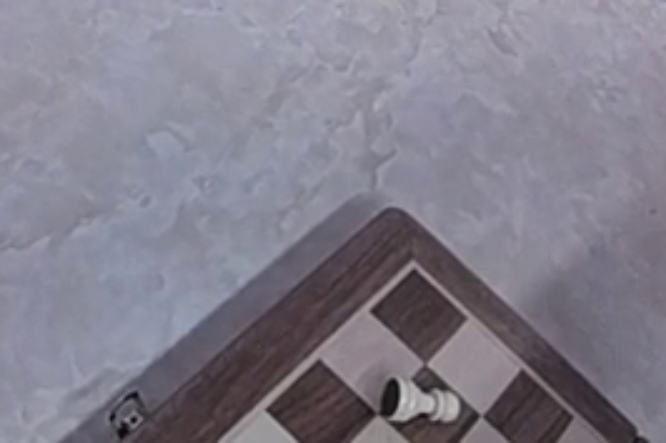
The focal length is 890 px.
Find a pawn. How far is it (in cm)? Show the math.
Position in the image: (406, 401)
Edge pixels: (381, 400), (459, 400)
Apparent size = 459 - 381 = 78 px
Physical size ≈ 3.0 cm
Distance = focal length × physical size / apparent size = 890 × 3.0 / 78 = 34.2 cm
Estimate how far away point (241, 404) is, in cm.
30.9
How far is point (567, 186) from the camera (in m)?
0.451
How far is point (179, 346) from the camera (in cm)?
33.8
